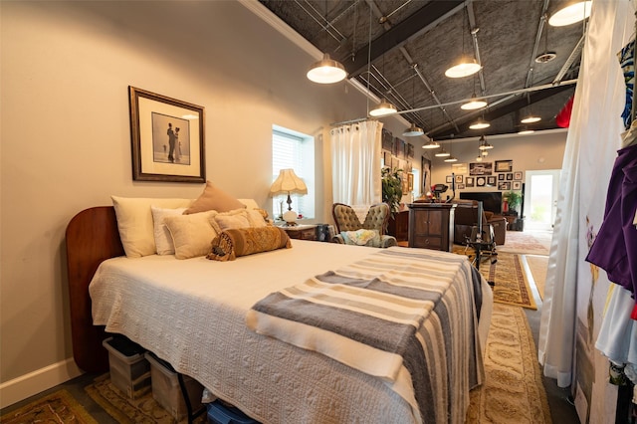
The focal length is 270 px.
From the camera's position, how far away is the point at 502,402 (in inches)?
58.1

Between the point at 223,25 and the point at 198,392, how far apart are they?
317cm

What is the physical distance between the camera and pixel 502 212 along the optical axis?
8.91 meters

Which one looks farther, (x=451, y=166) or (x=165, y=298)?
(x=451, y=166)

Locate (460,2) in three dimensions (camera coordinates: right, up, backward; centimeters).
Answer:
(176, 260, -330)

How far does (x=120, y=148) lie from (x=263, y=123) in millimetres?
1578

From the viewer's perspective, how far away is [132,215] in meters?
1.87

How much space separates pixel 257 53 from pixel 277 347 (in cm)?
327

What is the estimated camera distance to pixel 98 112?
188 centimetres

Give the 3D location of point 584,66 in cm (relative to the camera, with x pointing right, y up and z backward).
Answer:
(145, 80, -145)

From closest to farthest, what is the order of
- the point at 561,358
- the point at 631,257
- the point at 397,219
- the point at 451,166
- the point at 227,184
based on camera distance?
the point at 631,257, the point at 561,358, the point at 227,184, the point at 397,219, the point at 451,166

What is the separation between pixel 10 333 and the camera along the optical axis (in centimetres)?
156

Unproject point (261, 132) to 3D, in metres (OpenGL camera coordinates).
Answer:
(-0.69, 0.95, -3.20)

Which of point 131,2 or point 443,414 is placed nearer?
point 443,414

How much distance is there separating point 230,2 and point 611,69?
3152 millimetres

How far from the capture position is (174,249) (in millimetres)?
1885

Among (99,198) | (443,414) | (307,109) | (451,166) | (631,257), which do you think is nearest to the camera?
(631,257)

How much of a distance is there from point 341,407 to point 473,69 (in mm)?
3471

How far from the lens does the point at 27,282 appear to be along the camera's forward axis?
1611mm

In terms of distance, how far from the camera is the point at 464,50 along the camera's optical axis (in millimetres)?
4543

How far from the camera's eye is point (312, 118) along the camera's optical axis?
13.3 ft

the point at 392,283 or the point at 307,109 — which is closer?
the point at 392,283

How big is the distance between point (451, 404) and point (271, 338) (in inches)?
27.5
